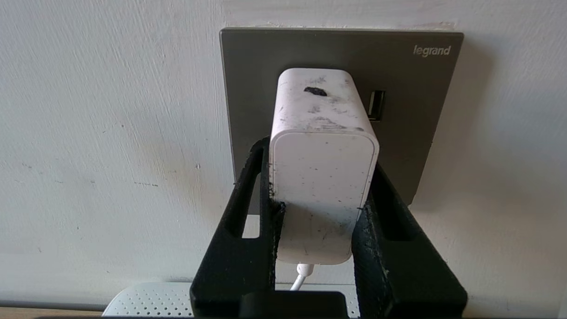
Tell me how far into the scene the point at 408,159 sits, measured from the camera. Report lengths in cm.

Approximately 14.4 cm.

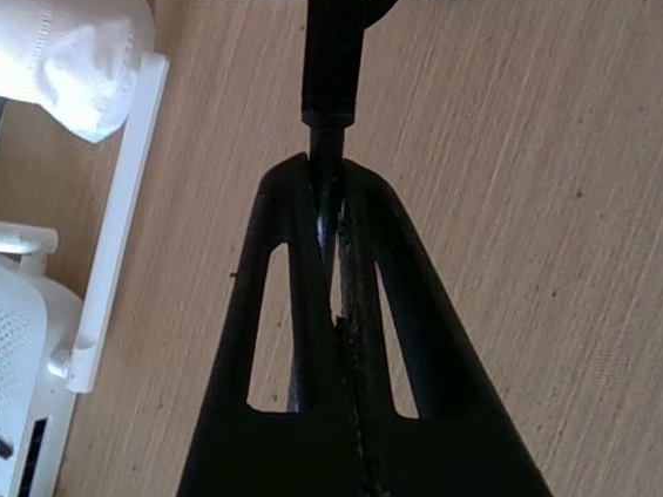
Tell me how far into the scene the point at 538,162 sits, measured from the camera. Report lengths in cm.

Approximately 30.2 cm.

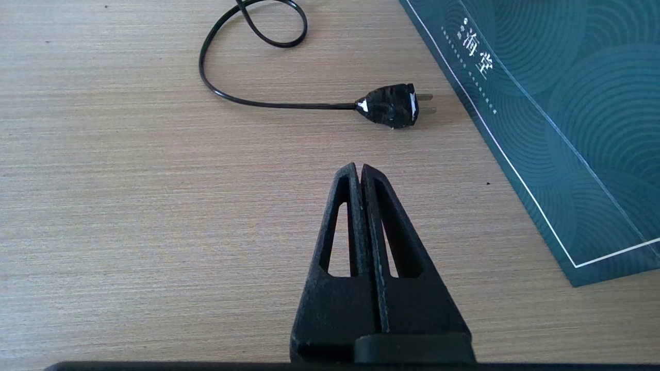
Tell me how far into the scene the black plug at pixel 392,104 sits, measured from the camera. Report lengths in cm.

Approximately 25.5 cm.

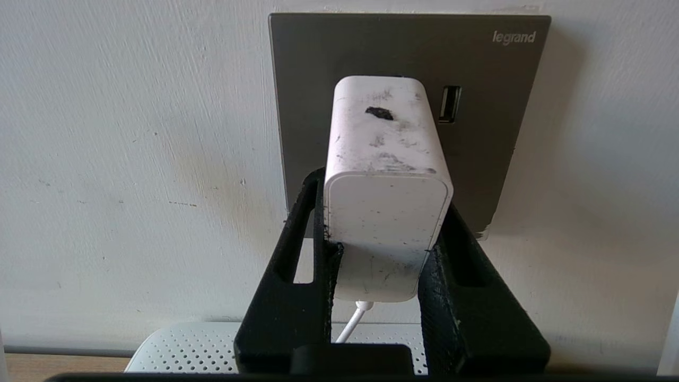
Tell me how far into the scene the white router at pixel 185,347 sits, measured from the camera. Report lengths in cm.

Approximately 19.1 cm.

